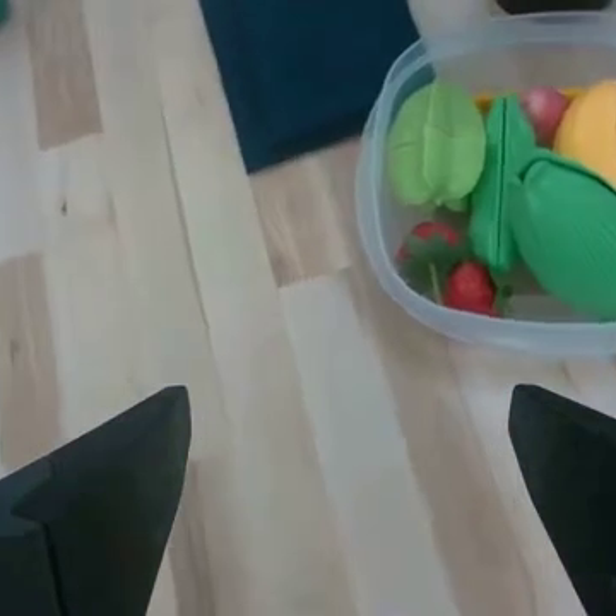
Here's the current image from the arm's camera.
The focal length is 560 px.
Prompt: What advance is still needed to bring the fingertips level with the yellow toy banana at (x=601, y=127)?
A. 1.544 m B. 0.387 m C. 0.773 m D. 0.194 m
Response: D

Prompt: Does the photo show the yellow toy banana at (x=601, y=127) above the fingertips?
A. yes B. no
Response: A

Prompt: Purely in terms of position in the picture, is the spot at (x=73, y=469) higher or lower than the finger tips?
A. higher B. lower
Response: B

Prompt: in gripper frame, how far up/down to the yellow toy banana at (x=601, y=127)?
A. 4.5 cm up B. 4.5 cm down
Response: A

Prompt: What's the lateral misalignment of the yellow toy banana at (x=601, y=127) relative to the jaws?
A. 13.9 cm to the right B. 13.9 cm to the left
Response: A

